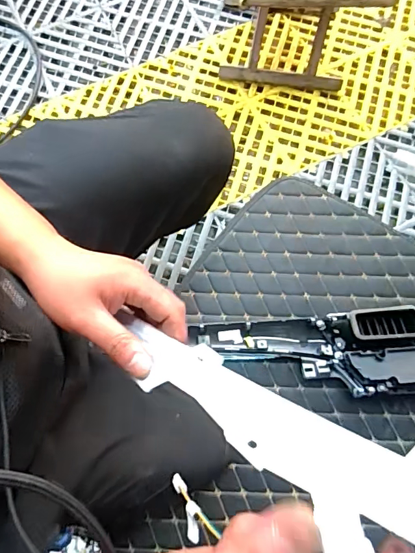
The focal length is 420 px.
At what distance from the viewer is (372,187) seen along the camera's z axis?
0.947m

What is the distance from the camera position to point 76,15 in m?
0.958

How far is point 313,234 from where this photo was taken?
902 millimetres

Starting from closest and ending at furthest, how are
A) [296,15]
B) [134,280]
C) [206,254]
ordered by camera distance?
[134,280]
[206,254]
[296,15]

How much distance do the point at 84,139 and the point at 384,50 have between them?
0.881m

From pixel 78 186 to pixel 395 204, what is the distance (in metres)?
0.722

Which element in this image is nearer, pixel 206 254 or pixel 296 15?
pixel 206 254

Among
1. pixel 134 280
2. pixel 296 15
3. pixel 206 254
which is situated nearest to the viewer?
pixel 134 280

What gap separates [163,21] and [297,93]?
0.379 meters

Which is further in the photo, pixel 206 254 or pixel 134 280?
pixel 206 254

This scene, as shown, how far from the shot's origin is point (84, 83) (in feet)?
3.025

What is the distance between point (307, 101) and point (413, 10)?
1.345 feet

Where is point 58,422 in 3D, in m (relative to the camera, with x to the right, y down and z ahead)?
(-0.173, 0.158, 0.486)

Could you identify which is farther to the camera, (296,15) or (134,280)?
(296,15)

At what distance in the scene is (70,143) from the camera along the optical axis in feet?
1.576

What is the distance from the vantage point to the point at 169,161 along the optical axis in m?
0.487

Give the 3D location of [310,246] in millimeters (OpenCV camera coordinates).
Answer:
(199, -72, 897)

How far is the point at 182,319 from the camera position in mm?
324

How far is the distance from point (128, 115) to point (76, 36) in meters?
0.637

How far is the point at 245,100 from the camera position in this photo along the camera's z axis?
3.119 ft

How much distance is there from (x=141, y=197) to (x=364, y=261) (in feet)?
1.859

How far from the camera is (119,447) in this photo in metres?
0.534

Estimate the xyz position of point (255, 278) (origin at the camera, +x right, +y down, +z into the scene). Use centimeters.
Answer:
(8.5, -0.7, 86.3)
